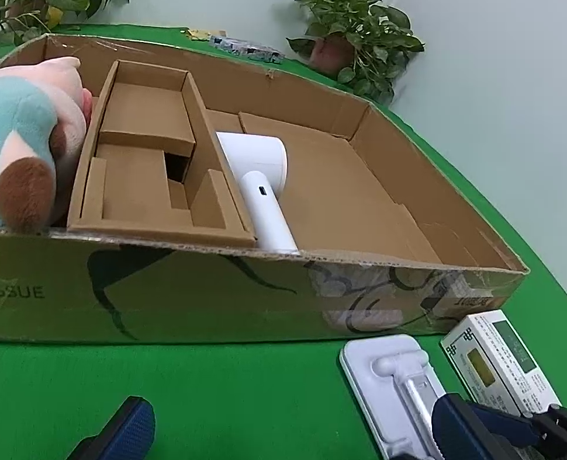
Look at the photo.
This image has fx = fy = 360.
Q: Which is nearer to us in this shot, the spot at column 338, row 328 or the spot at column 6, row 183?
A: the spot at column 6, row 183
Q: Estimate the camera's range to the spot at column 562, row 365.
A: 32.6 cm
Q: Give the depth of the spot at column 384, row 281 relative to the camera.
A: 18.8 cm
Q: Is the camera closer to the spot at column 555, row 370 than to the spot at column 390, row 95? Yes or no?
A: yes
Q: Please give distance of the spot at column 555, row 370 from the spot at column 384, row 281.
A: 32.1 cm
